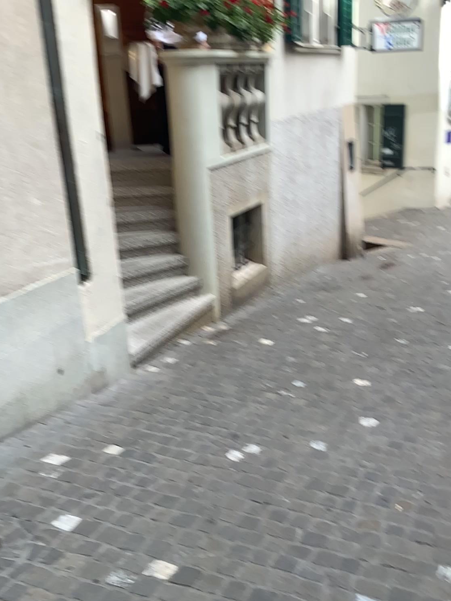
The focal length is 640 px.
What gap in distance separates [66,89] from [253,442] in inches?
90.7

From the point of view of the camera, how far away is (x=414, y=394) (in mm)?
4116

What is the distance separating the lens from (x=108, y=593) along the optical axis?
2.21 meters

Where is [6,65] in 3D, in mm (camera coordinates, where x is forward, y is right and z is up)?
(3308, -1123, 1206)

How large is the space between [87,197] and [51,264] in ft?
1.76

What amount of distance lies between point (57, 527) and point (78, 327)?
67.7 inches

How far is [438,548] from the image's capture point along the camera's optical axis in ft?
8.28

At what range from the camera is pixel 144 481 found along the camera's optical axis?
2.96 meters

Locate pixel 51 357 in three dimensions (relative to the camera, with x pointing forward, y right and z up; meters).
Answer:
(3.84, -1.04, -0.34)

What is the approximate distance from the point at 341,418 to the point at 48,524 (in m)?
1.81

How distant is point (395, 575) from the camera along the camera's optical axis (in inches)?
93.0

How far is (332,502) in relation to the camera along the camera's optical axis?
283 centimetres

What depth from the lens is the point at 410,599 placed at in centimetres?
224

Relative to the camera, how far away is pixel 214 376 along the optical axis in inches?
172

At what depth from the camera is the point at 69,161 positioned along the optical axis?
12.8 feet

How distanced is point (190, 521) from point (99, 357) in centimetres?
197

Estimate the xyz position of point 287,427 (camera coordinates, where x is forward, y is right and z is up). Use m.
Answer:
(3.59, 0.35, -0.71)

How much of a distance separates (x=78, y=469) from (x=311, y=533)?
1150 millimetres
